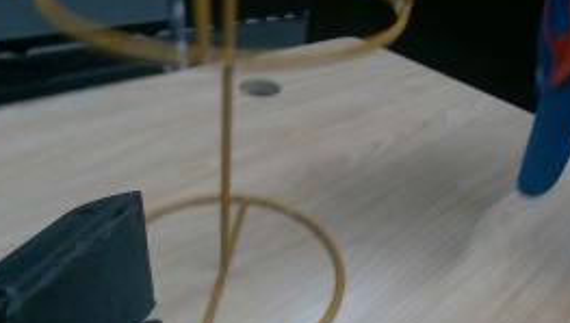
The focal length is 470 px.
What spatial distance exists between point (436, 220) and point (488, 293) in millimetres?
82

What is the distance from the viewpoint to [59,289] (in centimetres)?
6.5

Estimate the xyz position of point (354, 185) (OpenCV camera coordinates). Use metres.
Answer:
(0.062, 0.021, 0.412)

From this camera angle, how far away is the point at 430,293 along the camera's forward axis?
1.011ft

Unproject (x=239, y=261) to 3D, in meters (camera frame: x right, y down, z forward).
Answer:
(-0.031, 0.069, 0.326)

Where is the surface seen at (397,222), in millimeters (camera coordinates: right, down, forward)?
(92, 49, 373)

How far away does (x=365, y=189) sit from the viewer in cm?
40.7

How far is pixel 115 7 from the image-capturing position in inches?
69.93

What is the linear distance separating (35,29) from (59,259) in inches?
71.75

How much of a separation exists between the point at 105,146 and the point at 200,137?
0.084m

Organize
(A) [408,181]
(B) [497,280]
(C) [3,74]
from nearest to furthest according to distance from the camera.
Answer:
(B) [497,280], (A) [408,181], (C) [3,74]

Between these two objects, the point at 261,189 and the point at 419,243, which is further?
the point at 261,189

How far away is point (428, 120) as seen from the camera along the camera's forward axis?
53.2 cm

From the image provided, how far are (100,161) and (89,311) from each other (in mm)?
371

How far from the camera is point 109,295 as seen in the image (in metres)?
0.077

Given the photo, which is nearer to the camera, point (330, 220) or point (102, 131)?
point (330, 220)

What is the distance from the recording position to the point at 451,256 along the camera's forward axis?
1.119ft

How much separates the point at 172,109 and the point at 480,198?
1.048ft

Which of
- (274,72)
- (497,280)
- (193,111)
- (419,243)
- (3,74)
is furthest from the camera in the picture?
(3,74)

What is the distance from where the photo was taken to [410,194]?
0.407m

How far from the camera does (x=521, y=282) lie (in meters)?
0.321

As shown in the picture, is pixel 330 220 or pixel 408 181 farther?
pixel 408 181
